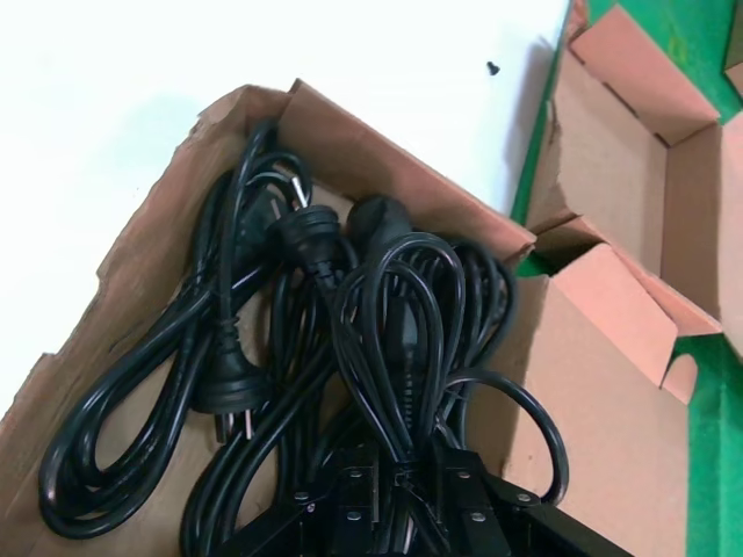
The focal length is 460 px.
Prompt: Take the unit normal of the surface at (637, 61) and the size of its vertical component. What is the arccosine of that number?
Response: 81°.

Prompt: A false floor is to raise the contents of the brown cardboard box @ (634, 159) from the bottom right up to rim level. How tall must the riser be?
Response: 0.05 m.

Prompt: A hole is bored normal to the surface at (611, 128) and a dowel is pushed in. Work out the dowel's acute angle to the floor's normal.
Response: 3°.

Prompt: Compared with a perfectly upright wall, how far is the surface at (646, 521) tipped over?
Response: 83°.

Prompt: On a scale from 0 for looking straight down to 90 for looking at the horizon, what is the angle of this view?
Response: 32°.

